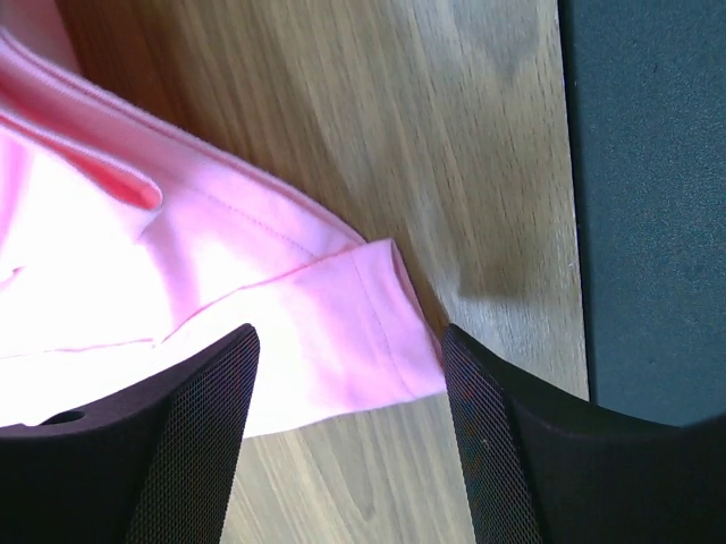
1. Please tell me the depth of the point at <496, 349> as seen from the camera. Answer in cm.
16.9 cm.
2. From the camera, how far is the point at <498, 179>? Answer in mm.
144 mm.
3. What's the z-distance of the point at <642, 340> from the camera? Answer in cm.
14.8 cm.
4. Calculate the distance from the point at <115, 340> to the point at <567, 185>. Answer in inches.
8.7 in.
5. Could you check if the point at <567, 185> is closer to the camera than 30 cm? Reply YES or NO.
YES.
